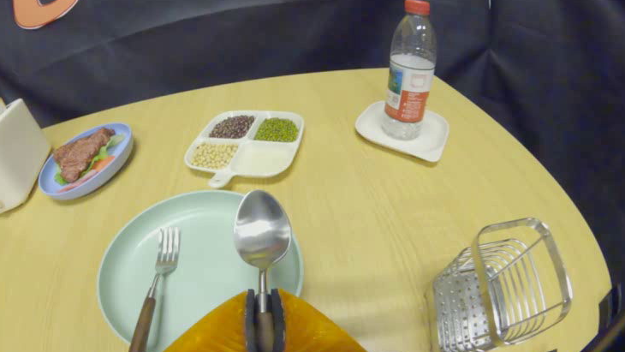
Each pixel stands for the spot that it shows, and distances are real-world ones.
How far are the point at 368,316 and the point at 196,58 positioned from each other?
764 millimetres

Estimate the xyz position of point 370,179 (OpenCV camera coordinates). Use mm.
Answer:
(73, 5, 344)

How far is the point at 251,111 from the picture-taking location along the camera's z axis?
45.8cm

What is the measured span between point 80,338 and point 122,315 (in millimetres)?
83

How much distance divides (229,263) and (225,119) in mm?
302

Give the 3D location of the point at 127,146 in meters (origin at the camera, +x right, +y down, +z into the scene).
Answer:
(-0.296, -0.055, 0.371)

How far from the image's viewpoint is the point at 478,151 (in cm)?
38.3

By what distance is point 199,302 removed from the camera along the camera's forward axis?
0.213 metres

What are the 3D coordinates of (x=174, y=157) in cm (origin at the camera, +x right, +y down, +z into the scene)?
(-21.5, -3.4, 39.4)

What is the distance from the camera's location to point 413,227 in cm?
28.4

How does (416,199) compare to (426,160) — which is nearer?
(416,199)

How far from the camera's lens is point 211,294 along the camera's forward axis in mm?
221

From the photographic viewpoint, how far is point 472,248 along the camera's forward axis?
157 millimetres

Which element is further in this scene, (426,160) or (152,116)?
(152,116)

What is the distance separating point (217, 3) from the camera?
21.77 inches

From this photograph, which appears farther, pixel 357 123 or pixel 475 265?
pixel 357 123

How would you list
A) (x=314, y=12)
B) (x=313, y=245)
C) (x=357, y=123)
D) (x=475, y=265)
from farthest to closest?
(x=314, y=12) → (x=357, y=123) → (x=313, y=245) → (x=475, y=265)

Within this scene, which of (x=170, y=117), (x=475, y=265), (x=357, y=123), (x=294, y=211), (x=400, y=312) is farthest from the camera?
(x=170, y=117)

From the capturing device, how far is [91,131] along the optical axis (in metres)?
0.401

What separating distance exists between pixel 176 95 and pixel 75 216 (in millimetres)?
425

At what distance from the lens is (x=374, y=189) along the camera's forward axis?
33.1 cm

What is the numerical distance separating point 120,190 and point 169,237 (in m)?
0.156

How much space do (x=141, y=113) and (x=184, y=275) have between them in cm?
48.4
